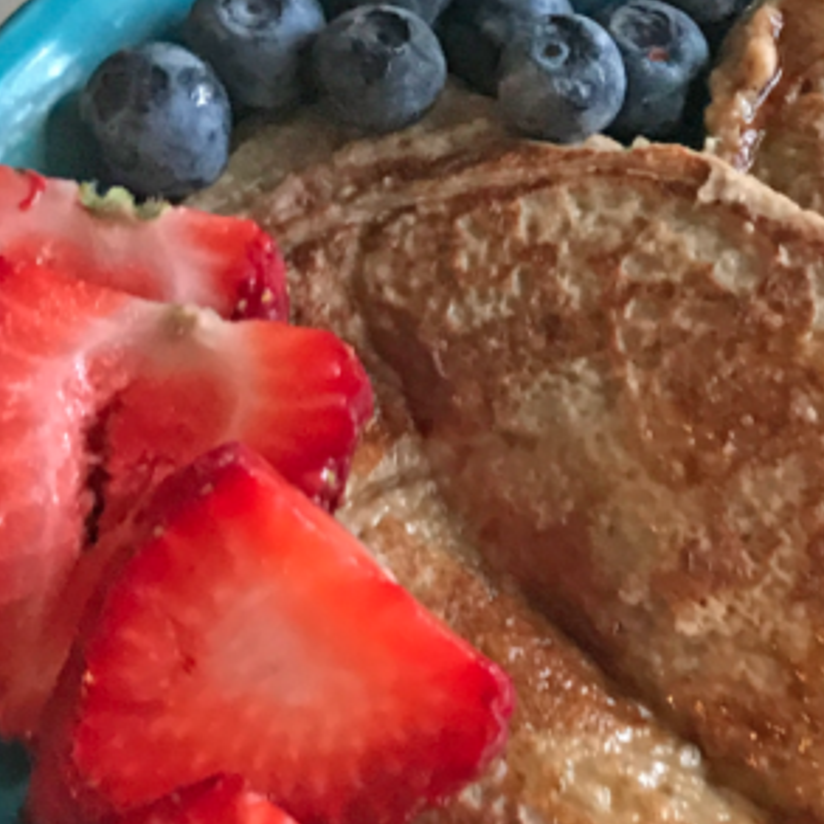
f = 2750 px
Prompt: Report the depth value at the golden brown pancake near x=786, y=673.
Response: Around 265 mm

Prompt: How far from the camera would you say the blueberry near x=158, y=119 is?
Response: Around 273 mm

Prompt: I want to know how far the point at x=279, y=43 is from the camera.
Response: Around 282 mm

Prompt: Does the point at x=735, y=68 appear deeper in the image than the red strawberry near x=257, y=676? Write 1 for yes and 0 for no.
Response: 1

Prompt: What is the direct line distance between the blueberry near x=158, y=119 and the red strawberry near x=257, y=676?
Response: Around 63 mm

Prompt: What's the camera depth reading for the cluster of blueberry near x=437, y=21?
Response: Around 290 mm

